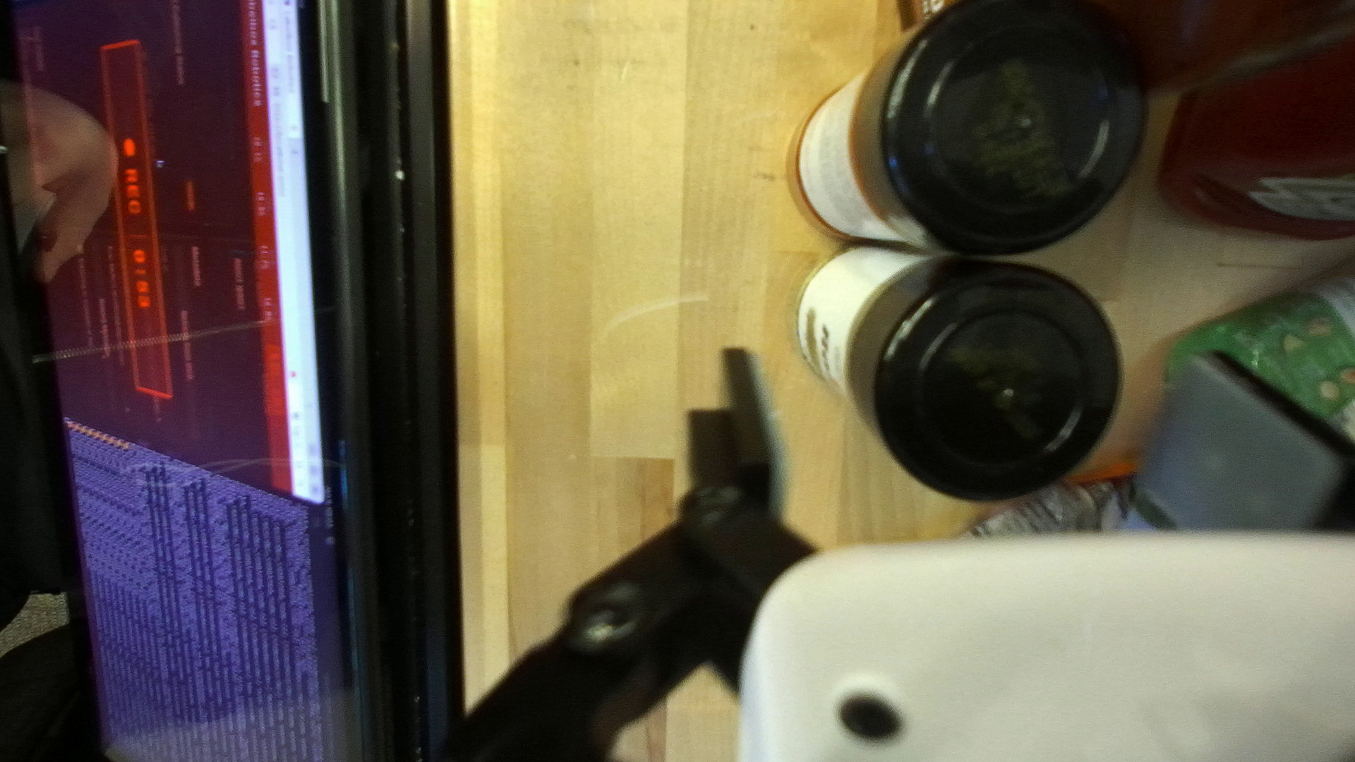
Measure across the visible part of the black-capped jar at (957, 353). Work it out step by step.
True size: about 4.3 cm
Opposite edges: (941, 491), (968, 260)
Size in the image = sqrt((968 - 941)^2 + (491 - 260)^2) = 233 px
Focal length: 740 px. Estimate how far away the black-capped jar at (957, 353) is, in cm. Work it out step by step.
Distance = focal length * true size / size in the image = 740 * 4.3 / 233 = 13.7 cm
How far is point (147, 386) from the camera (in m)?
0.281
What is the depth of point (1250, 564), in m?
0.086
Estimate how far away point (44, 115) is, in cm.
29.4
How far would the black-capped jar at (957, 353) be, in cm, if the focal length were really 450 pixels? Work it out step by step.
Distance = focal length * true size / size in the image = 450 * 4.3 / 233 = 8.3 cm
